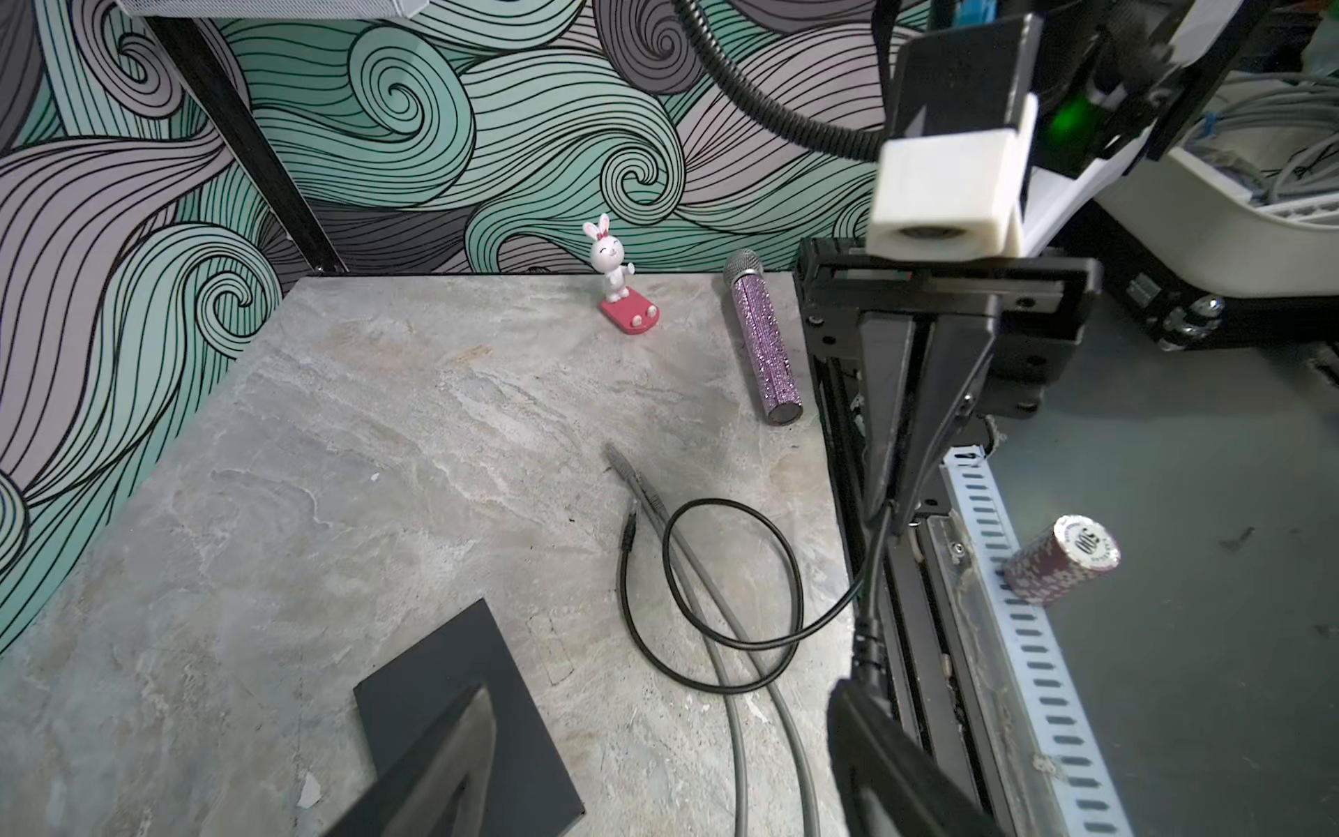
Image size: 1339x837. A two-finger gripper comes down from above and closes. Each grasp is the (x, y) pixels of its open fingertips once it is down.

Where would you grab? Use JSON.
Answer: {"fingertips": [[727, 338], [785, 333]]}

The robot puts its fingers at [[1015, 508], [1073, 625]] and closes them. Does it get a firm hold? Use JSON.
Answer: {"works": true}

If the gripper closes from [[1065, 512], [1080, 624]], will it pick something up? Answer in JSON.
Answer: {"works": true}

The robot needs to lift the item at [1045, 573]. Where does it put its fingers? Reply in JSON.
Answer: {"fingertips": [[1022, 526], [1098, 600]]}

